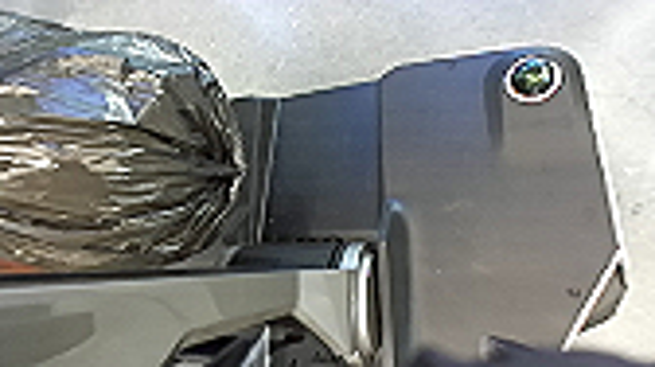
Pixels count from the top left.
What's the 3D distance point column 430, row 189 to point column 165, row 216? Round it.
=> 28cm
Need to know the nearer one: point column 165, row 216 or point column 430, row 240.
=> point column 165, row 216
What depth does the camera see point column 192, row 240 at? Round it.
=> 32cm
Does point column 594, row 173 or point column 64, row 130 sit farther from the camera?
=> point column 594, row 173
